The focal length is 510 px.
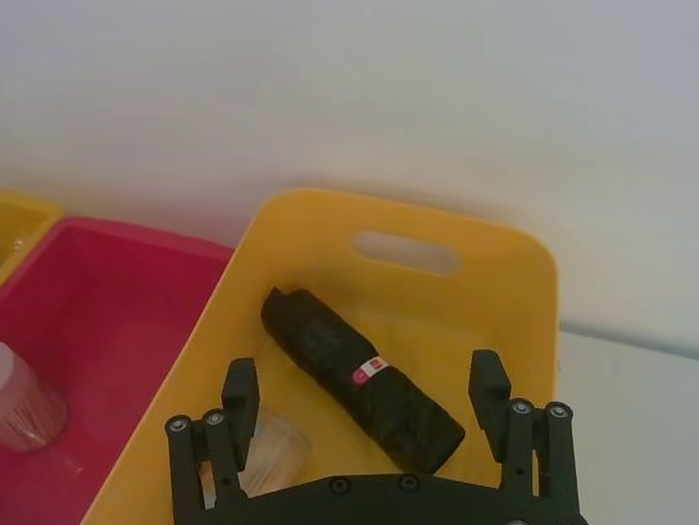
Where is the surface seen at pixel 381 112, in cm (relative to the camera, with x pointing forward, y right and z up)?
(31.3, 2.0, 9.2)

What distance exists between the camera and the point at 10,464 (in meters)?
0.346

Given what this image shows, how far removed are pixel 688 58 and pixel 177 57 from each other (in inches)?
11.17

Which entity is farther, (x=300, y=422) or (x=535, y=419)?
(x=300, y=422)

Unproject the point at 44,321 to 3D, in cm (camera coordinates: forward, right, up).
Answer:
(39.5, -24.4, -4.7)

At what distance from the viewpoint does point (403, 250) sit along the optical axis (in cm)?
37.9

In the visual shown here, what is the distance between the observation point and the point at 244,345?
1.152 feet

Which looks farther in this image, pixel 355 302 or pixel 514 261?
pixel 355 302

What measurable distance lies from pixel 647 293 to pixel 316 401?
0.837 ft

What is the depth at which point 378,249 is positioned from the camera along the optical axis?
385 mm

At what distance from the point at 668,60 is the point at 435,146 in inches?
5.06

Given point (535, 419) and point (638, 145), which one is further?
point (638, 145)

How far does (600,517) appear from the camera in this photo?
325 millimetres

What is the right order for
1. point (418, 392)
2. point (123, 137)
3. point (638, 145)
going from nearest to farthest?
point (638, 145), point (418, 392), point (123, 137)

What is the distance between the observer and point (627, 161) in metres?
0.287

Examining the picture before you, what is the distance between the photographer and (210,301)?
291mm

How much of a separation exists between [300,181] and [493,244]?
150 mm

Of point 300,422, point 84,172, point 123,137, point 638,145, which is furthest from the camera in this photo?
point 84,172

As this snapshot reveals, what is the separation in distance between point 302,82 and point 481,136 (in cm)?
11.4

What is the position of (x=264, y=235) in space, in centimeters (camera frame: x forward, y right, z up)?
(34.9, -5.8, 1.8)

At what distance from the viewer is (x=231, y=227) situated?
0.446 m

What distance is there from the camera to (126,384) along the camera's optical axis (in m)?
0.386

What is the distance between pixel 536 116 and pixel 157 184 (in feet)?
1.016
